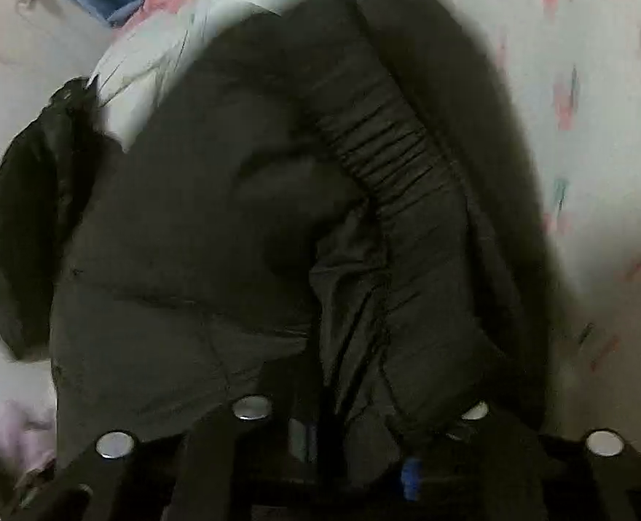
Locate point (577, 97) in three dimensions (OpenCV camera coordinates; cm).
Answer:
(7.7, -4.8, 11.3)

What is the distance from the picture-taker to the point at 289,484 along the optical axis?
0.078 metres

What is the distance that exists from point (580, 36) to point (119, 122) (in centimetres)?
72.9

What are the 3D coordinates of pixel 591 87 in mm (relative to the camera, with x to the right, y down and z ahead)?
(80, -49, 108)

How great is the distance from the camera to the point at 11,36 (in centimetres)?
91.9

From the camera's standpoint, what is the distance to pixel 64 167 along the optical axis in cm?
63.8

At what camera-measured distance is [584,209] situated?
110 mm

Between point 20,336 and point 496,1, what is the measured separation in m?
0.904

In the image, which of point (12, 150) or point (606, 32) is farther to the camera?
point (12, 150)

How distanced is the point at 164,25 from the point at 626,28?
78.0cm

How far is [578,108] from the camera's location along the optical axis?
0.112 metres

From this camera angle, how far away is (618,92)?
0.099 metres

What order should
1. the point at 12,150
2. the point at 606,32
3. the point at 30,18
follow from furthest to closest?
1. the point at 30,18
2. the point at 12,150
3. the point at 606,32

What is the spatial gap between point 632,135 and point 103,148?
74.9 cm

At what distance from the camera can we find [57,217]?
654mm

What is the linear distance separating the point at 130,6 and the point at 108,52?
11.2 centimetres

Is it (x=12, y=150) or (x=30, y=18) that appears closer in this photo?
(x=12, y=150)

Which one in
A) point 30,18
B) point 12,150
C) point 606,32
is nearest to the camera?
point 606,32

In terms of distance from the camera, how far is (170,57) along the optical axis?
0.652 m

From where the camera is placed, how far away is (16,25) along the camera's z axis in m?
0.889

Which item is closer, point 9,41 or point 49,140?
point 49,140

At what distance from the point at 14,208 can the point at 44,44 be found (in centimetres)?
67.0

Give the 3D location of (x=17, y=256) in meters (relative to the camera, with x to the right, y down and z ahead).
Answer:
(-0.508, 0.006, 0.629)
